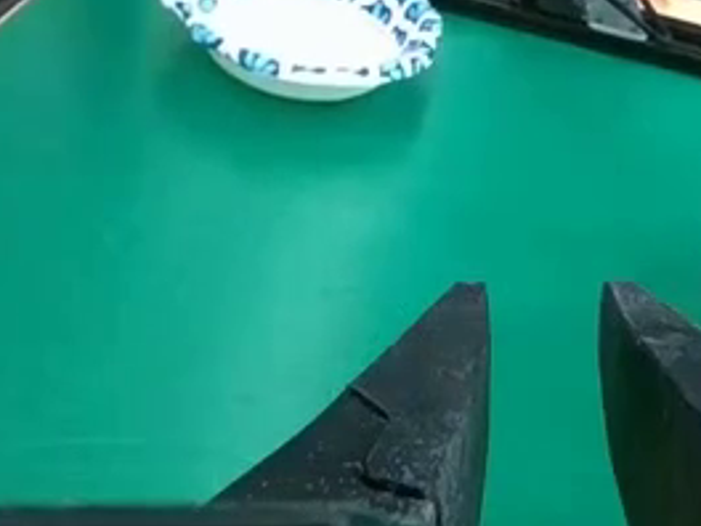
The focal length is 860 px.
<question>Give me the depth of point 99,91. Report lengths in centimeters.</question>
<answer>53.2 cm</answer>
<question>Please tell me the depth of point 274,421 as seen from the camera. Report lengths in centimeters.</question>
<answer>37.6 cm</answer>
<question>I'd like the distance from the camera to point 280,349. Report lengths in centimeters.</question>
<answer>40.5 cm</answer>
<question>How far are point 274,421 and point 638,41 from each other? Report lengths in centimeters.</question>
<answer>47.7 cm</answer>
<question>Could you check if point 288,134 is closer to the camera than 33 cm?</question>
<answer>no</answer>
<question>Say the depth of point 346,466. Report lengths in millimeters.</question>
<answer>65 mm</answer>
